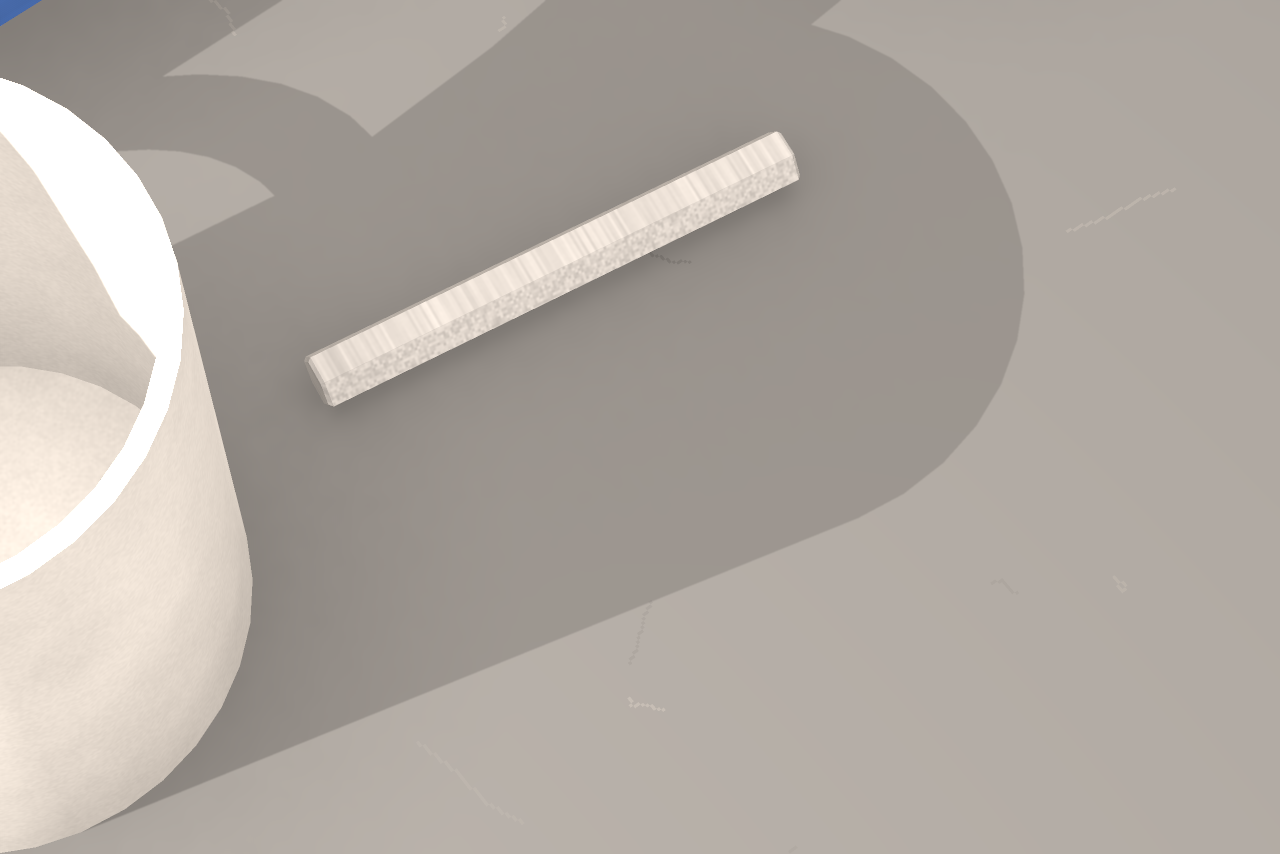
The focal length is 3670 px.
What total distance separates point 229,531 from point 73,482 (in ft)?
0.14

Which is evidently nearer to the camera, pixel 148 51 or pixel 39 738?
pixel 39 738

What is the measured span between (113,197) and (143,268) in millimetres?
13

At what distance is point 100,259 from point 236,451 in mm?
55

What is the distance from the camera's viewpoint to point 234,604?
0.51 m

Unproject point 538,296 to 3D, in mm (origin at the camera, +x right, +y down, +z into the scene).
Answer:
(-15, -19, 539)

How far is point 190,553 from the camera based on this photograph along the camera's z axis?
0.47 m

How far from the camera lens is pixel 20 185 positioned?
0.48 meters

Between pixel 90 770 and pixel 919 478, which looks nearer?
pixel 90 770

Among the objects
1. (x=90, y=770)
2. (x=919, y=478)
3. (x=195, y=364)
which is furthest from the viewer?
(x=919, y=478)

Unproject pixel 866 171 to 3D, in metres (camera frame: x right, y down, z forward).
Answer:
(0.034, -0.039, 0.554)

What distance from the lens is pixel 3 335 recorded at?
526 mm

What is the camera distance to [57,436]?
20.91 inches

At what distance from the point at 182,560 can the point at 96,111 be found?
0.365 ft

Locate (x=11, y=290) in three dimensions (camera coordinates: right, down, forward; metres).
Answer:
(-0.088, -0.019, 0.512)

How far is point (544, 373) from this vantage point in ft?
1.77

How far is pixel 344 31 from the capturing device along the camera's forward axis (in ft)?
1.85

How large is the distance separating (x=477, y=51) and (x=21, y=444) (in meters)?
0.09

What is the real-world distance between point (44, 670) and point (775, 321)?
0.445 feet

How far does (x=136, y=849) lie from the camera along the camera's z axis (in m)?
0.51

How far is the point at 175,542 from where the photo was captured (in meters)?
0.47

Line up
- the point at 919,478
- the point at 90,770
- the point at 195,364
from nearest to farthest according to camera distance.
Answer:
1. the point at 195,364
2. the point at 90,770
3. the point at 919,478

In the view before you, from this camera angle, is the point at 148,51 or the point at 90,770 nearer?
the point at 90,770
